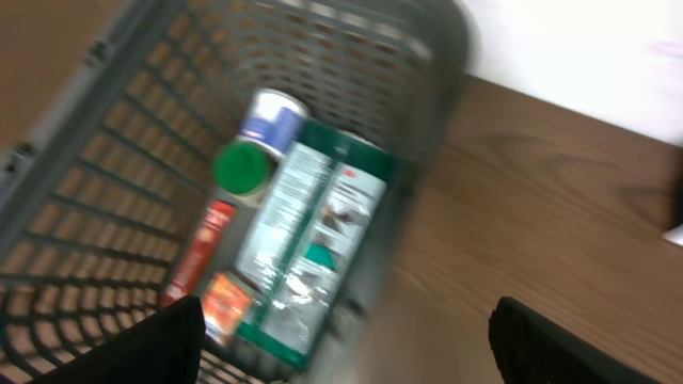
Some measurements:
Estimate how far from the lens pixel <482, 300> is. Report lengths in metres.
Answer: 0.476 m
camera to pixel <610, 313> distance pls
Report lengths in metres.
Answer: 0.458 m
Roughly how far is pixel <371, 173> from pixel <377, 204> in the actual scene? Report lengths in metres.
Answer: 0.043 m
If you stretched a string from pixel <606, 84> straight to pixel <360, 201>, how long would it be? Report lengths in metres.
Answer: 0.380 m
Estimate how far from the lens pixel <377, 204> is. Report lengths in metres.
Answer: 0.462 m
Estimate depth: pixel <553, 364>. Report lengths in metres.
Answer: 0.069 m
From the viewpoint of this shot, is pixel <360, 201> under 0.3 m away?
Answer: no
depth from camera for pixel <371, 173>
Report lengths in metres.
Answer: 0.472 m
